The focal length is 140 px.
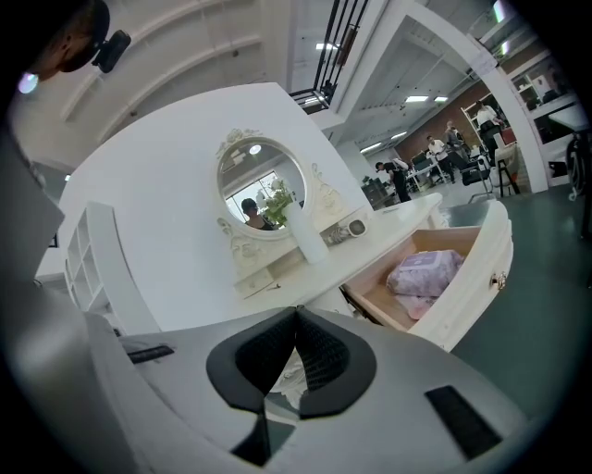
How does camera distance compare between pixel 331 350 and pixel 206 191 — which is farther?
pixel 206 191

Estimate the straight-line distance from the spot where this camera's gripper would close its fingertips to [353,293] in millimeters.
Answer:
265

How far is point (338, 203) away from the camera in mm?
723

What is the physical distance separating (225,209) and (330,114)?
3191mm

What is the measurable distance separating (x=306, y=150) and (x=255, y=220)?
19.64 inches

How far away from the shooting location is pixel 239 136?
2.203 feet

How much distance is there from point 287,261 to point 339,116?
10.895 ft

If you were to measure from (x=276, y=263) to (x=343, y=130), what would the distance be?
366.5 centimetres

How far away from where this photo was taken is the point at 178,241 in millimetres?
657

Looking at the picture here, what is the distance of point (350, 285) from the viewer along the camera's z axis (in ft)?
1.202

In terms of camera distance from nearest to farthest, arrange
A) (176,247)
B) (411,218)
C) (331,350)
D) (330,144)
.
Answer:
(331,350)
(411,218)
(176,247)
(330,144)

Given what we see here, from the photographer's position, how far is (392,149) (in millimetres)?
4284

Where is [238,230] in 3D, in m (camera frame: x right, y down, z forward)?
(-0.301, -0.025, 0.685)

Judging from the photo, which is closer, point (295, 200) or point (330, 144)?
point (295, 200)

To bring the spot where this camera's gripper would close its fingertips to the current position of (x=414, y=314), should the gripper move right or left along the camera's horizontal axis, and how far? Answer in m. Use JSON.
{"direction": "right", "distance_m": 0.251}

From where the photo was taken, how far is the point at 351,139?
368.3 cm

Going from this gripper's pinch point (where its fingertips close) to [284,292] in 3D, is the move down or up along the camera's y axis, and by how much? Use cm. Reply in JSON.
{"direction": "down", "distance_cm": 12.1}

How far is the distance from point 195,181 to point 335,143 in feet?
12.648

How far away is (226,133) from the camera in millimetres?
688

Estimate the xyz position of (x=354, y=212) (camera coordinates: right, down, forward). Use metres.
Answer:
(0.263, -0.106, 0.600)

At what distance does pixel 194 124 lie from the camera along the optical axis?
673mm

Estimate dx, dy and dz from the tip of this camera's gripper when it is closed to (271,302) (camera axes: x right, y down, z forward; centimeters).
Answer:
(-6.8, 14.4, 28.0)

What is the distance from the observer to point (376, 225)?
48.5 centimetres

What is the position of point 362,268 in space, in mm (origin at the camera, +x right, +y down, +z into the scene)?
(162, 82, 323)

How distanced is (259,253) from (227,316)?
420 mm

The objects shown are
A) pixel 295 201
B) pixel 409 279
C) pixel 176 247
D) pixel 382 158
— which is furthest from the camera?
pixel 382 158
